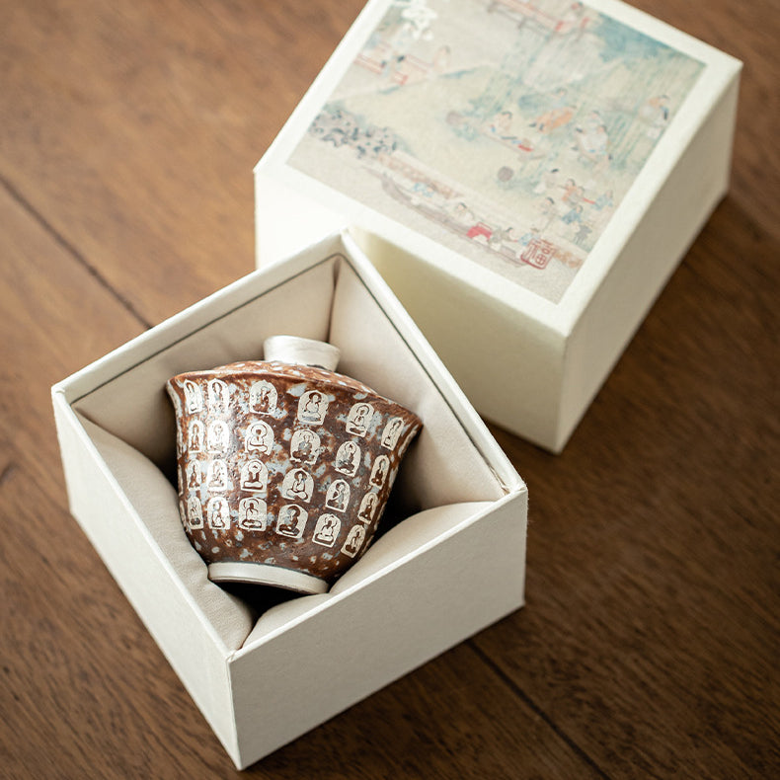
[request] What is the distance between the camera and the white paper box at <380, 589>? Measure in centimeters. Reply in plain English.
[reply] Roughly 78 cm from the viewpoint.
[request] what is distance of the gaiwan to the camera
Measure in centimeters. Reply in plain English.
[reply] About 79 cm.
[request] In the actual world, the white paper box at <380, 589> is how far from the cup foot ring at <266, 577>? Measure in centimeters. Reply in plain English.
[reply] Estimated: 4 cm.
